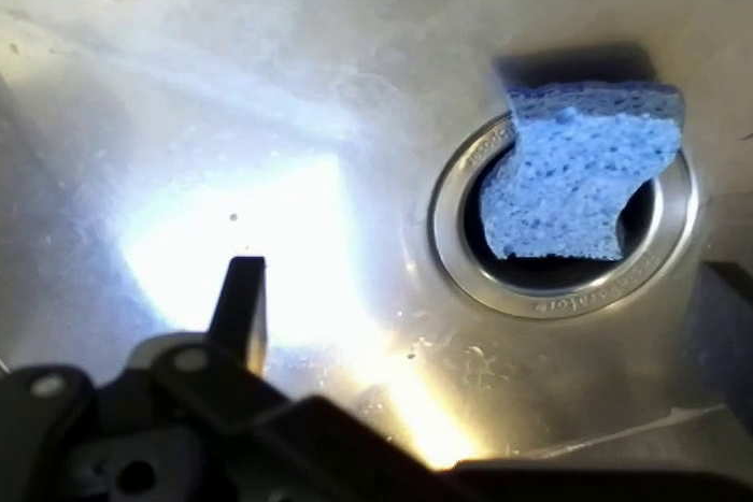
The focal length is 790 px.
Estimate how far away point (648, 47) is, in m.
0.317
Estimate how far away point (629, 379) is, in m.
0.407
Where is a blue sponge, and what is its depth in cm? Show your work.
Location: (597, 130)
Endpoints: (493, 167), (662, 171)
Apparent size = sqrt((662 - 493)^2 + (171 - 167)^2) = 169 px
Actual size ≈ 6.9 cm
Depth = focal length * actual size / apparent size = 790 * 6.9 / 169 = 32.3 cm
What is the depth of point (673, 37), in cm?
31.5
